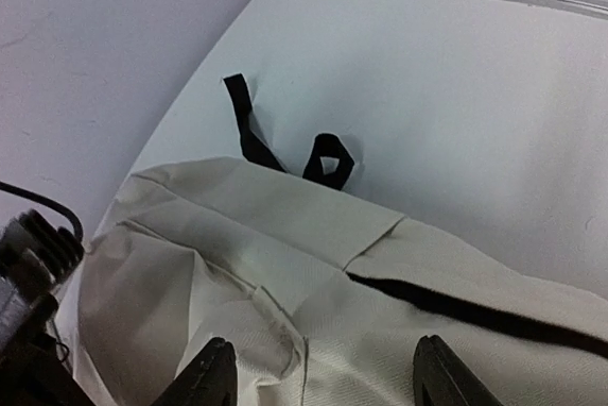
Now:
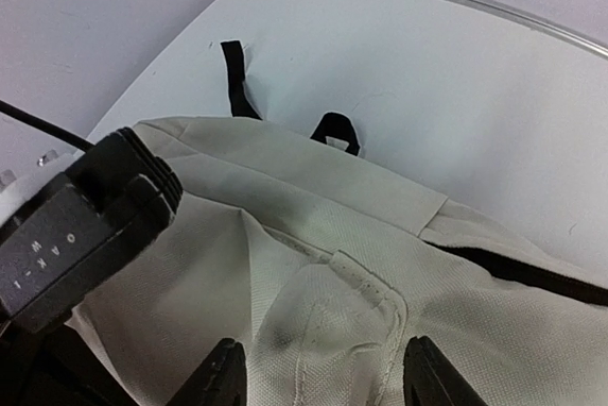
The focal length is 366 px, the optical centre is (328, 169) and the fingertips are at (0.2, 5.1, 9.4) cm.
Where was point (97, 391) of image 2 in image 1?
out of view
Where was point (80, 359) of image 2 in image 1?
[58, 381]
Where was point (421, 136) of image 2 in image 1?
[419, 141]
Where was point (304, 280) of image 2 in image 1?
[219, 316]
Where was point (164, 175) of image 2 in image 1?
[57, 244]
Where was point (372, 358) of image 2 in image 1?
[279, 391]
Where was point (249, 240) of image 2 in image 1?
[193, 280]
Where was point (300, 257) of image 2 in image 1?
[233, 294]
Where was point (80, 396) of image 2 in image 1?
out of view
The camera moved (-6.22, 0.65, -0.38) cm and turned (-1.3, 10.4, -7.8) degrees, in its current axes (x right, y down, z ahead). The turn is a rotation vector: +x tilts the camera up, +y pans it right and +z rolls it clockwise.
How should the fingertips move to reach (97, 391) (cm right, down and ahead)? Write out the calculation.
Same point in image 1: out of view, so can't triangulate
Depth by eye ≈ 8.8 cm
Right of the camera ≈ -7.6 cm
Down from the camera ≈ 7.2 cm
Offset = (right, down, depth) - fingertips = (-7.6, 7.2, 8.8) - (0.2, 5.1, 9.4) = (-7.8, 2.1, -0.6) cm
Between the fingers? no
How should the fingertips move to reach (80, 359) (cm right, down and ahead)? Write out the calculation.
Same point in image 1: (58, 381)
Lens distortion: too large to triangulate
Depth by eye ≈ 9.2 cm
Right of the camera ≈ -8.4 cm
Down from the camera ≈ 6.4 cm
Offset = (right, down, depth) - fingertips = (-8.4, 6.4, 9.2) - (0.2, 5.1, 9.4) = (-8.6, 1.3, -0.2) cm
Between the fingers? no
